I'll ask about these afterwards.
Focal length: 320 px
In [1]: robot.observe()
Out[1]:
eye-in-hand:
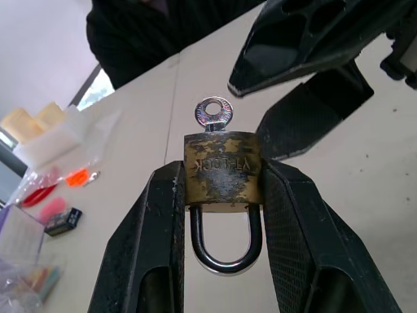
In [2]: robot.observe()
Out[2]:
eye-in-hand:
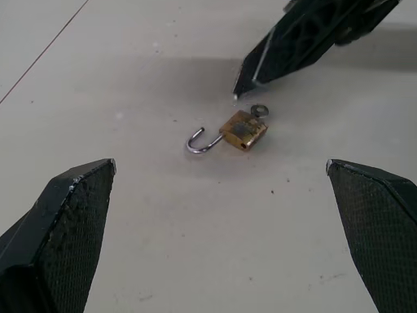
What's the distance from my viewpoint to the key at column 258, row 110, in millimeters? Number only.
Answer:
224
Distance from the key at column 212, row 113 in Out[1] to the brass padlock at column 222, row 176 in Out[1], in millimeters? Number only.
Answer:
28
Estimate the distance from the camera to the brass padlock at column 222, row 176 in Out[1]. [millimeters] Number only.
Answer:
94
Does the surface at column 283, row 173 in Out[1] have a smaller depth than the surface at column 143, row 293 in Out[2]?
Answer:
Yes.
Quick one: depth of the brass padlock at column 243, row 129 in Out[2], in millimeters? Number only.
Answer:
211
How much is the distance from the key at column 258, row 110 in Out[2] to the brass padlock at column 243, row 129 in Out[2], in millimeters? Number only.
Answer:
23
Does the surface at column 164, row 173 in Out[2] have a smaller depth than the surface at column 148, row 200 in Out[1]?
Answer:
No.
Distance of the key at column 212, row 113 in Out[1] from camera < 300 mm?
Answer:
Yes.
